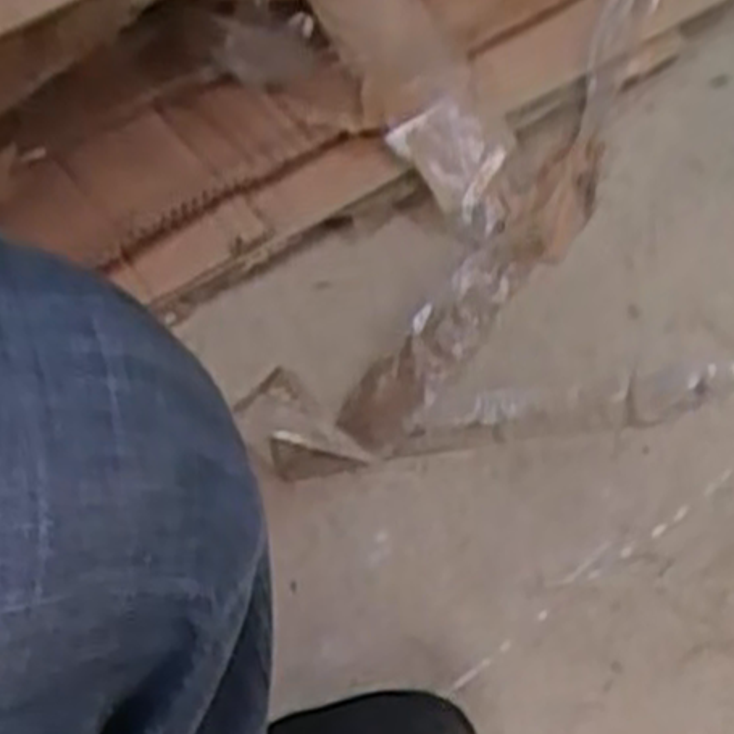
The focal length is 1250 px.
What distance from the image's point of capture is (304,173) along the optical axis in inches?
33.08

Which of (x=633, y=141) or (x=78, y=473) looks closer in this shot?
(x=78, y=473)

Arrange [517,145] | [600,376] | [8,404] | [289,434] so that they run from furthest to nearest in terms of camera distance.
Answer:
[517,145], [600,376], [289,434], [8,404]

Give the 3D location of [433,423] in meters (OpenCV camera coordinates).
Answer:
(0.040, 0.034, 0.752)

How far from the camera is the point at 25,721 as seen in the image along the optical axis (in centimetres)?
23.8

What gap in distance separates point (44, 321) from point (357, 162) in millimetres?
601

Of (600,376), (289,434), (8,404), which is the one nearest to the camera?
(8,404)

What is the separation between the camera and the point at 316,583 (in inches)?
28.06

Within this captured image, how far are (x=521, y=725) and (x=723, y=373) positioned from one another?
250 mm

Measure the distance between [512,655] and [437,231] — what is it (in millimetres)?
284

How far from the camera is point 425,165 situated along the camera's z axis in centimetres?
82.5

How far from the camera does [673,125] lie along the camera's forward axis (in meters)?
0.874

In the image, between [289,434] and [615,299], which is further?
[615,299]

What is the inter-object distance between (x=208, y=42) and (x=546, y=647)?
429 millimetres

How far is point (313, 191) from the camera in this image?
839mm

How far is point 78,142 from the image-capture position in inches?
32.69

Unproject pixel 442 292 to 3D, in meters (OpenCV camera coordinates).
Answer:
(0.048, -0.045, 0.792)

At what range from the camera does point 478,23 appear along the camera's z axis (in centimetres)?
85.7

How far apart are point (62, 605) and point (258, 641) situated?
140mm

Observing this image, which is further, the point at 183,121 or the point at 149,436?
the point at 183,121

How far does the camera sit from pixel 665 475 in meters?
0.738

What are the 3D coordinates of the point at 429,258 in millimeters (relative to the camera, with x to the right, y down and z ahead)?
(41, -66, 808)

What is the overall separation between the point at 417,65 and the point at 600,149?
13.0 cm
